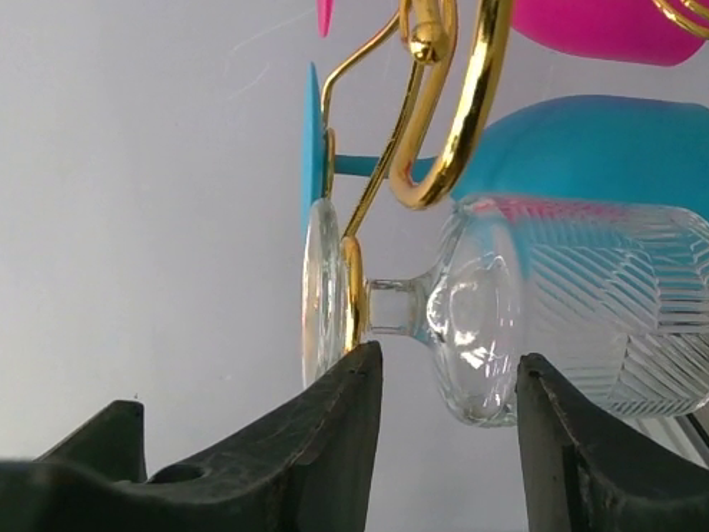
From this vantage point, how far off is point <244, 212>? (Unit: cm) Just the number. 50.1
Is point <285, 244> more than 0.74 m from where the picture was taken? no
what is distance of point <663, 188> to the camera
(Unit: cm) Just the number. 22.7
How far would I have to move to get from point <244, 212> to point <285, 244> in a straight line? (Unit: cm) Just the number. 4.1
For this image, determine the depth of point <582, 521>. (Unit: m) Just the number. 0.064
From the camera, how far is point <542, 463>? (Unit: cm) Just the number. 9.4
